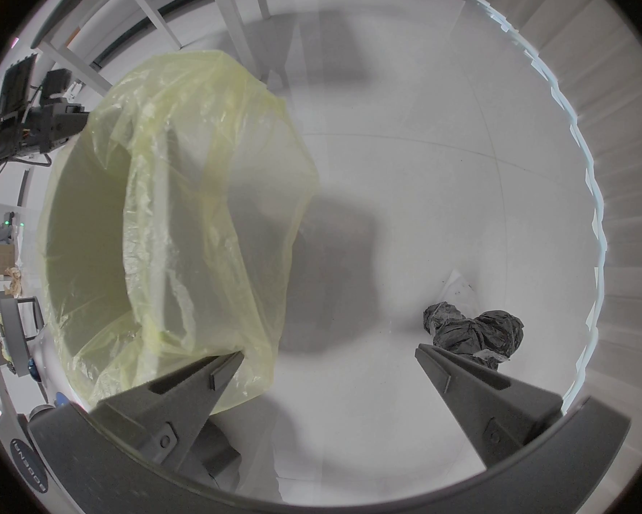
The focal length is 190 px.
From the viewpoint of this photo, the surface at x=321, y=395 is 295 millimeters away.
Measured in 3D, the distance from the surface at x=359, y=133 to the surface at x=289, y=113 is 141 millimeters.
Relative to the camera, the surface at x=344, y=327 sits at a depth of 294 millimeters.
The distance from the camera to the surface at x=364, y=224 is 293 millimeters.
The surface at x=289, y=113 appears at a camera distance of 303 millimeters.
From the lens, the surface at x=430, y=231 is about 287 millimeters away.
